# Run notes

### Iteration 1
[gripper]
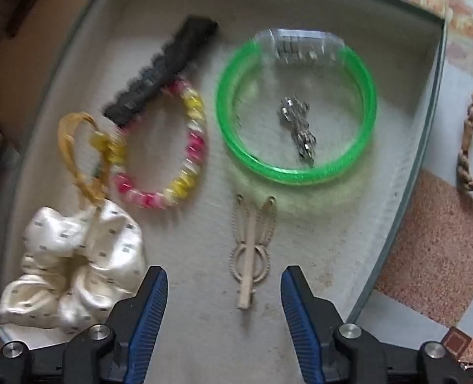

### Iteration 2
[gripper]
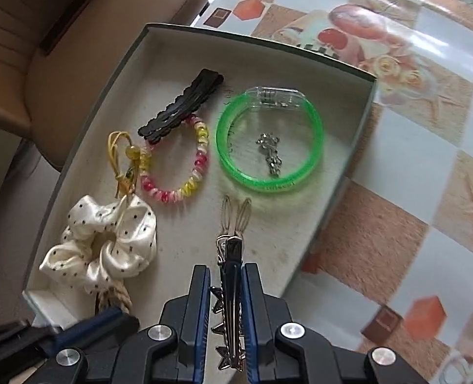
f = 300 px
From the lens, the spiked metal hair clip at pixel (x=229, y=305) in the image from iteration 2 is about eleven centimetres away.
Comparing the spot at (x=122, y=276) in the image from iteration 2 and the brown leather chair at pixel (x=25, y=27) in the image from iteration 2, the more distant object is the brown leather chair at pixel (x=25, y=27) in the image from iteration 2.
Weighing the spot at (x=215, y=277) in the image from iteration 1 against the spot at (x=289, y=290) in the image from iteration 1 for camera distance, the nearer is the spot at (x=289, y=290) in the image from iteration 1.
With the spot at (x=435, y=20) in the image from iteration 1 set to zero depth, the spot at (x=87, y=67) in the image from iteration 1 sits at eight centimetres.
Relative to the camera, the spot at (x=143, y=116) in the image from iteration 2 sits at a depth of twenty-six centimetres.
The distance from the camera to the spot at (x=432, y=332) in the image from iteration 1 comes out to twelve centimetres.
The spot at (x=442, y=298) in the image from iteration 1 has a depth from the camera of twelve centimetres.
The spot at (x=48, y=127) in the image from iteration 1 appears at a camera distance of seventeen centimetres.
